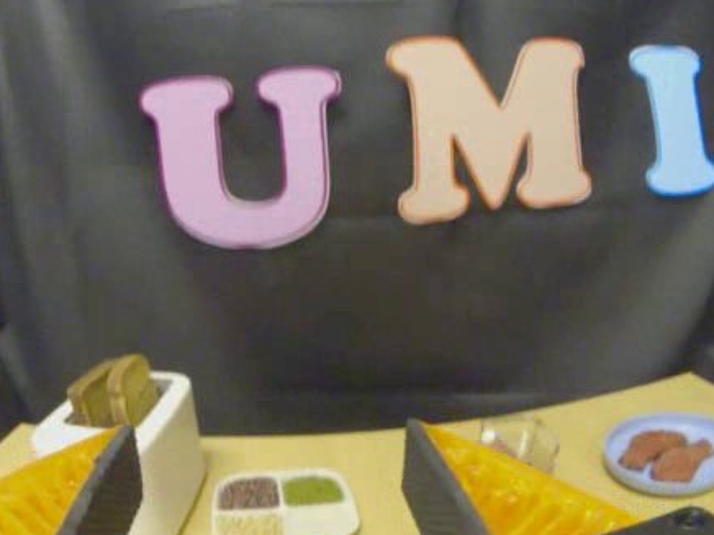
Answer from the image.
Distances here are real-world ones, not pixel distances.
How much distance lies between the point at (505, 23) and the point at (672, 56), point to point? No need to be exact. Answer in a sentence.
The point at (505, 23) and the point at (672, 56) are 14 inches apart.
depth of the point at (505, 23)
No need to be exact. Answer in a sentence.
The range from the camera to the point at (505, 23) is 30 inches.
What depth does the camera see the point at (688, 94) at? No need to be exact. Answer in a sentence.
Measured from the camera, the point at (688, 94) is 32 inches away.
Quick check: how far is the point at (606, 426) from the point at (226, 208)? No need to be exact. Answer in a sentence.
The real-world distance between the point at (606, 426) and the point at (226, 208) is approximately 26 inches.
